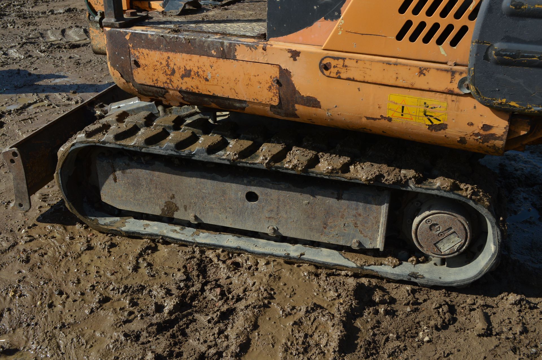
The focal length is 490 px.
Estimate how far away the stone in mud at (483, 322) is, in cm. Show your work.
Edges: (480, 308), (480, 336)
Actual span ≈ 16.7 cm
Span in pixels = 336 − 308 = 28 px
Depth = focal length × actual span / span in pixels = 490 × 16.7 / 28 = 292.2 cm
